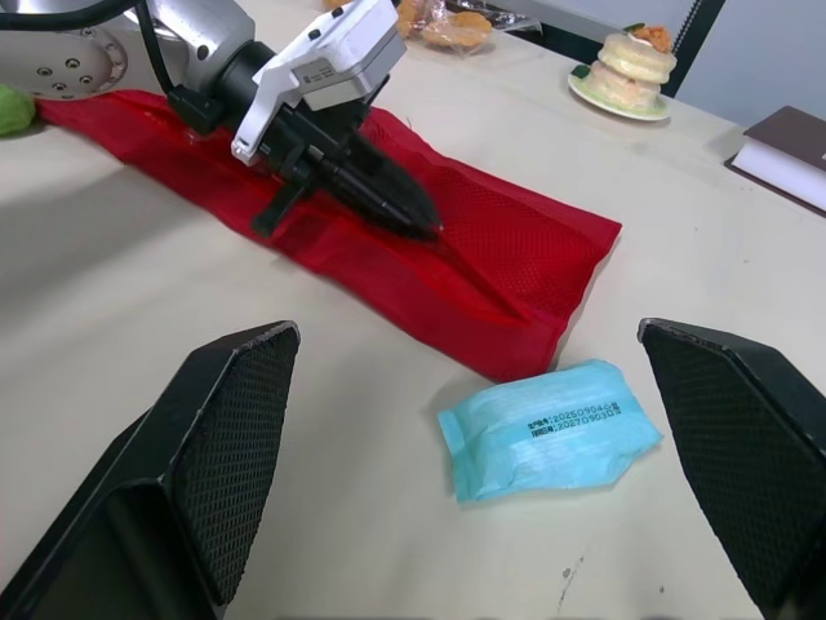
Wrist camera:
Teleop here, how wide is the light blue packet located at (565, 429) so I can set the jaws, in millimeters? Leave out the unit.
47

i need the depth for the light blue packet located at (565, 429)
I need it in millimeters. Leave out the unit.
211

